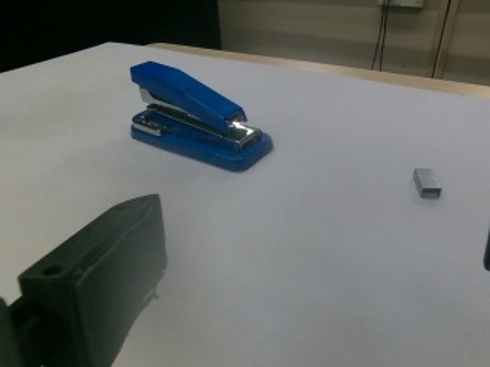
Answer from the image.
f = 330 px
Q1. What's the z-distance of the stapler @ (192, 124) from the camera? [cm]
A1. 27.3 centimetres

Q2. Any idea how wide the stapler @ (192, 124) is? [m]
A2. 0.057 metres

